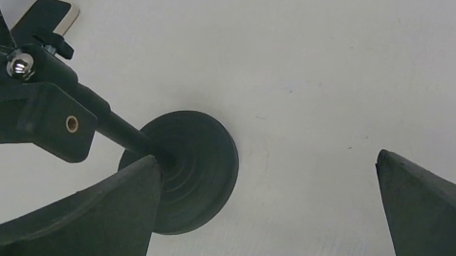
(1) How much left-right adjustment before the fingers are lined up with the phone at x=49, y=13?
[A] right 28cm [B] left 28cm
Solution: [B]
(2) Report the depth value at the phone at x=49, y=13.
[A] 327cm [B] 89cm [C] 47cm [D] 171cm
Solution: [C]
